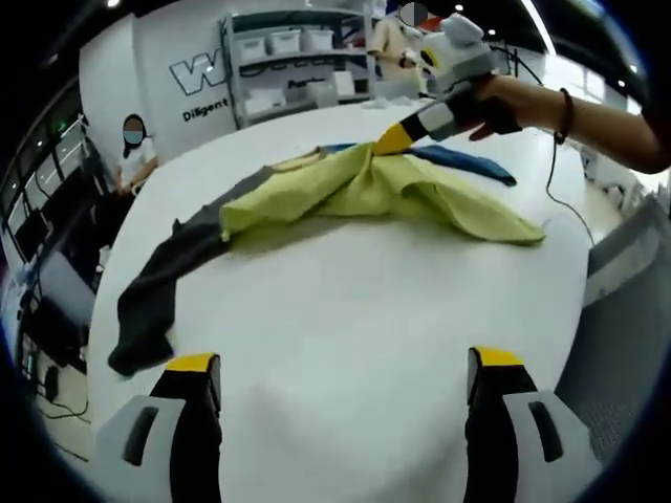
The distance from the camera to the spot at (x=295, y=386) is 13 cm.
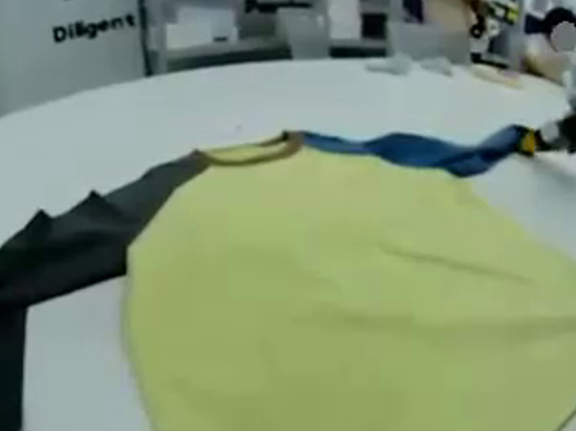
The distance from the camera to the spot at (x=370, y=154) is 47 cm.
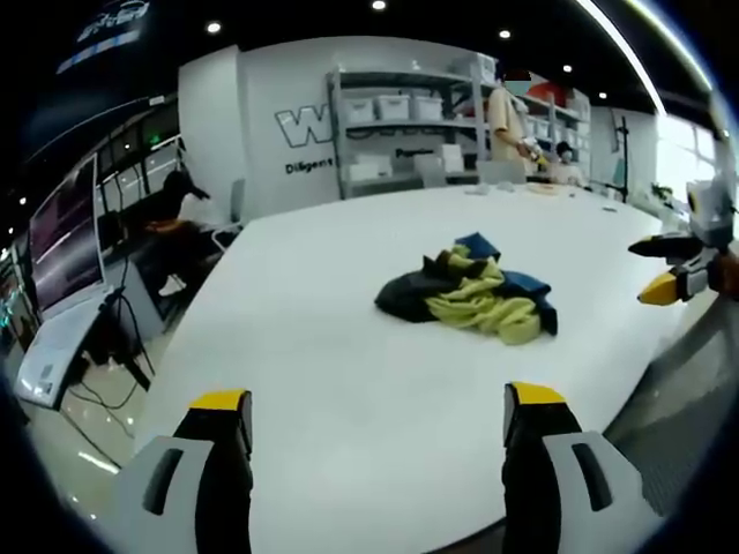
The distance from the camera to the spot at (x=380, y=83) is 210 cm.
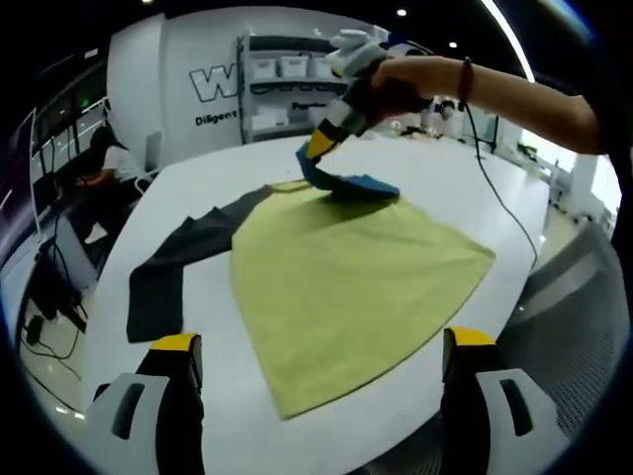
The distance from the camera to the spot at (x=184, y=80) is 155 cm.
